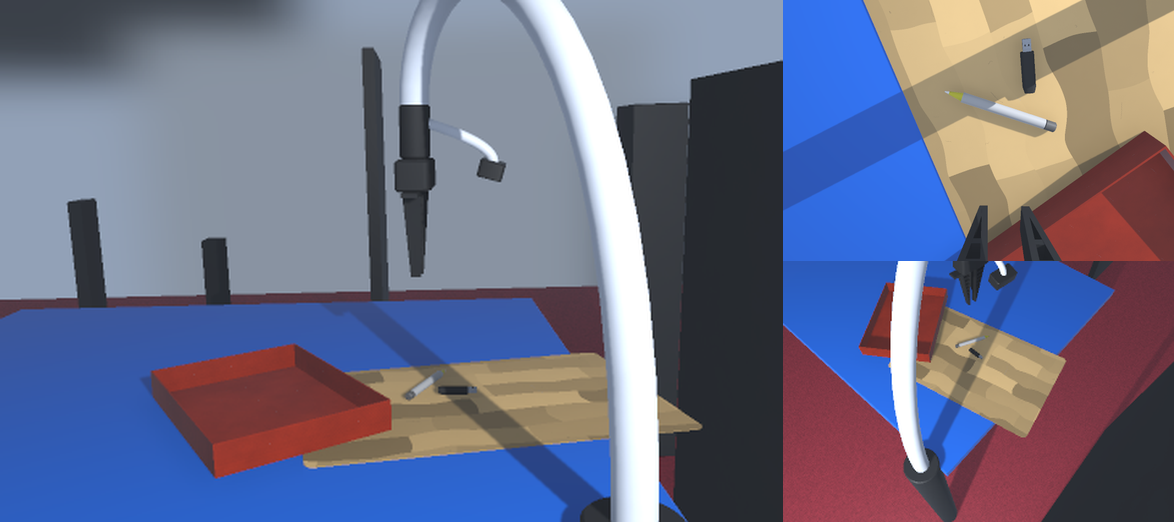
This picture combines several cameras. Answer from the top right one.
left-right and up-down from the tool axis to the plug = right by 0.030 metres, up by 0.057 metres
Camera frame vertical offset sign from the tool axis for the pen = up
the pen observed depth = 0.290 metres
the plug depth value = 0.277 metres
